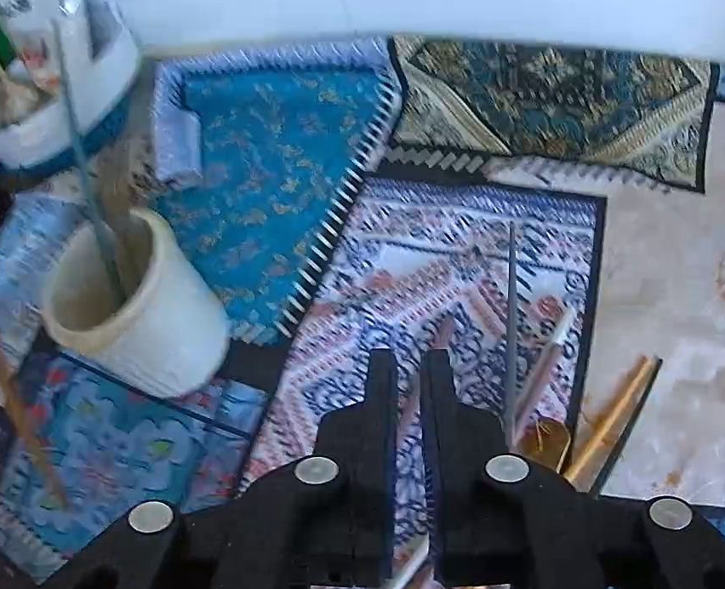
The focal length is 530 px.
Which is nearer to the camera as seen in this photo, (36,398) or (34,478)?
(34,478)

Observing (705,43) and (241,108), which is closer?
(705,43)

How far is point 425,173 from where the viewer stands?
0.372m

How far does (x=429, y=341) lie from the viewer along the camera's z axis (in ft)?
1.014

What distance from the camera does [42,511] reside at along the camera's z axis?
0.990 ft

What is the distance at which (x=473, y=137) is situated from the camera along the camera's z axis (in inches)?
14.97

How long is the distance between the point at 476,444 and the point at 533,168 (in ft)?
0.975

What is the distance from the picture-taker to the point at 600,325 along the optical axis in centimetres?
28.5

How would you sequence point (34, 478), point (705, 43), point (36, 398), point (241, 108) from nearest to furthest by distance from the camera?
point (705, 43) < point (34, 478) < point (36, 398) < point (241, 108)

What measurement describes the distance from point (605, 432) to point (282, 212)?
266 mm

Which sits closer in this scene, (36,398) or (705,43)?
(705,43)

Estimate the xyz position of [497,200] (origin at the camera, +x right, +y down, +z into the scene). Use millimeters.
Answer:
(91, -63, 344)

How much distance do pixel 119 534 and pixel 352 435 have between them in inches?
1.74

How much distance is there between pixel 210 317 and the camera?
1.041 ft

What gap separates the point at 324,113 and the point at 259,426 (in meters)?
0.265

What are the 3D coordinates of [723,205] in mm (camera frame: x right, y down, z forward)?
(253, -57, 302)

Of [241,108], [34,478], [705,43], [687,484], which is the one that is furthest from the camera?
[241,108]

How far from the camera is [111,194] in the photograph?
0.428m

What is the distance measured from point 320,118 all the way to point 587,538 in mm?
413

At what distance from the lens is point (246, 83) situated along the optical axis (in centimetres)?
46.0

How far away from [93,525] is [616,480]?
318 mm

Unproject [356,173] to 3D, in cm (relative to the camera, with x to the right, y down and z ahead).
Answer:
(-0.5, -9.1, 38.7)

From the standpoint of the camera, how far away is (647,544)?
0.063m
